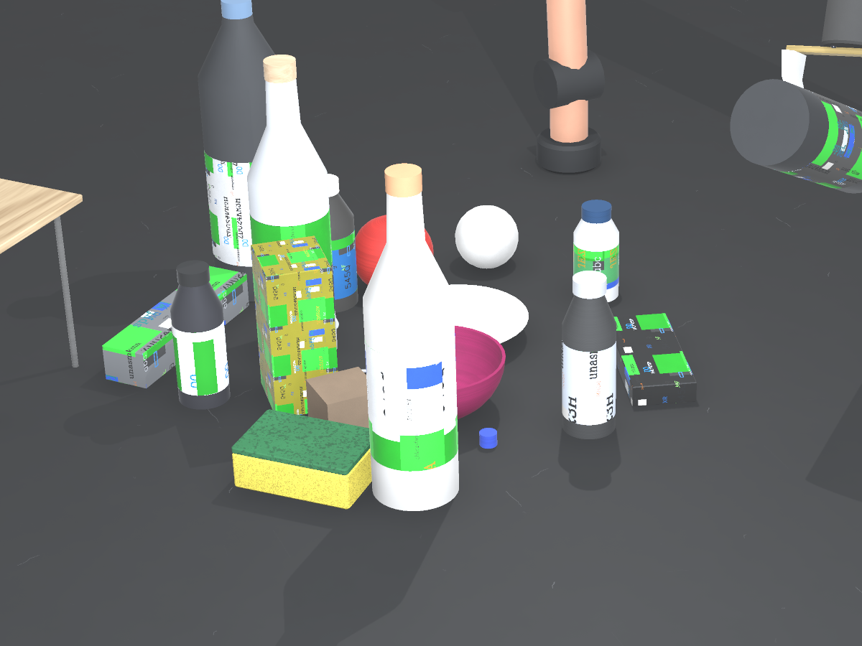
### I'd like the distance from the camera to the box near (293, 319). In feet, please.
6.2 feet

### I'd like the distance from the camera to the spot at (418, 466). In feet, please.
5.8 feet

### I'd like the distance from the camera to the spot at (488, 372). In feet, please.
6.4 feet

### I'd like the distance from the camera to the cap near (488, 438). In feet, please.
6.1 feet

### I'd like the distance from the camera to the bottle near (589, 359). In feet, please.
6.0 feet

